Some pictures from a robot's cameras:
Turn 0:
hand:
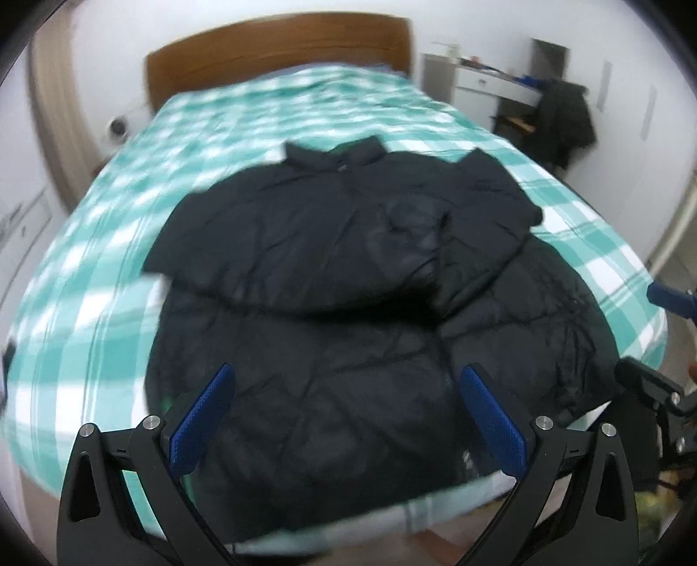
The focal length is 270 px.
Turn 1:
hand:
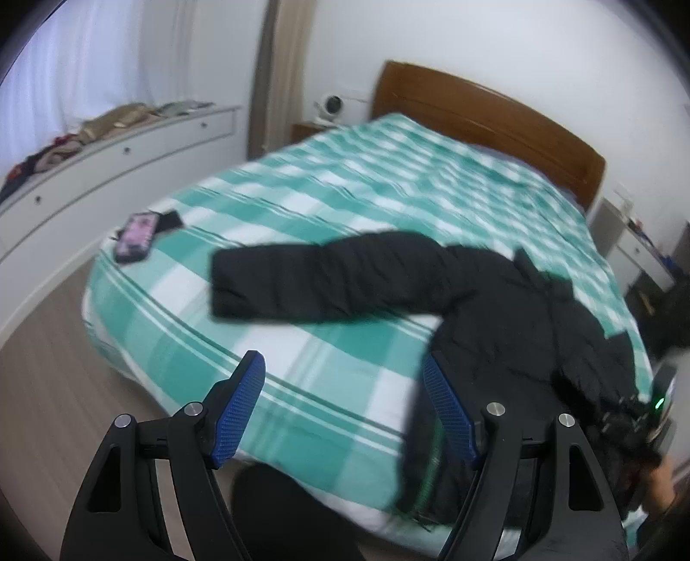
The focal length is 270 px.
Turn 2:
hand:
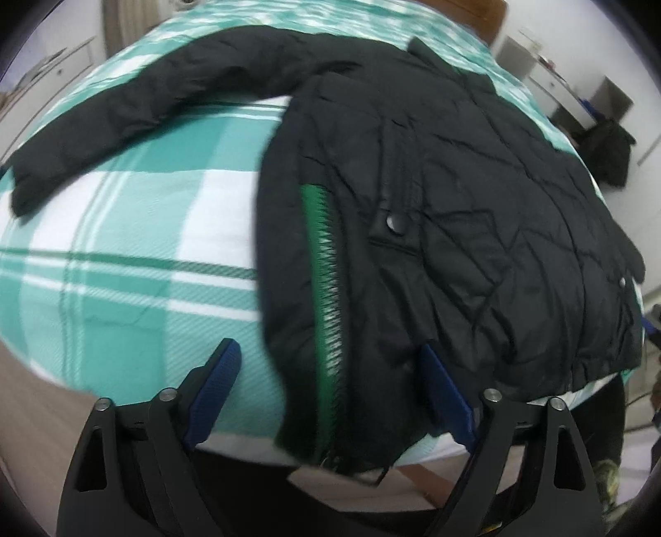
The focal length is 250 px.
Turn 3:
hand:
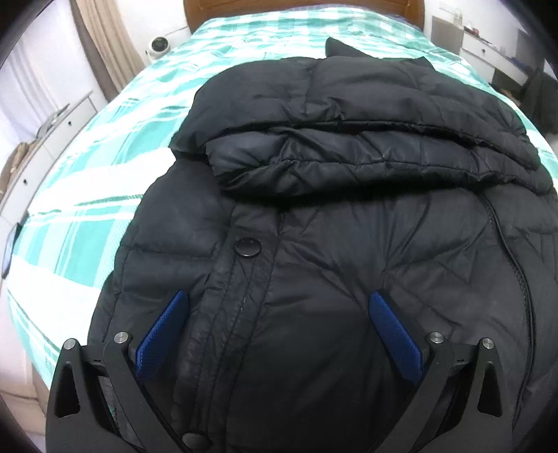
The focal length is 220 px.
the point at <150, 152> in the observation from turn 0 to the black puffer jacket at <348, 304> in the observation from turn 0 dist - 1059 mm
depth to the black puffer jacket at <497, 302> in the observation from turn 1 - 417 mm
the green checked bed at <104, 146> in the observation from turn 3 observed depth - 271 mm
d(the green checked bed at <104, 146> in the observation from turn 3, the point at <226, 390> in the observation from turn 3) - 409 mm
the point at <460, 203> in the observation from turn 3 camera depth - 107 mm
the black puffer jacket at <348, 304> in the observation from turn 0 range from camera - 211 mm
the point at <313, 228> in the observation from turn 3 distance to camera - 119 mm
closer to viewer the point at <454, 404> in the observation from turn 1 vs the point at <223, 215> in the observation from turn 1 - the point at <454, 404> in the observation from turn 1
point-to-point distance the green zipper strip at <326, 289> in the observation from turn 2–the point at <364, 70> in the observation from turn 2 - 270 mm
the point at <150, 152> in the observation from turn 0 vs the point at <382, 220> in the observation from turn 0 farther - the point at <150, 152> in the observation from turn 0
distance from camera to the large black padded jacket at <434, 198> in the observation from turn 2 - 137 mm
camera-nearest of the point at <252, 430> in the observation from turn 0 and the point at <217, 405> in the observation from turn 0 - the point at <217, 405> in the observation from turn 0
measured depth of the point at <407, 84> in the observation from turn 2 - 234 mm
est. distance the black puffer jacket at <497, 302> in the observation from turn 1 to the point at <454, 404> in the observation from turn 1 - 414 mm
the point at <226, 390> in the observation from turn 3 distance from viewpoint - 73 mm
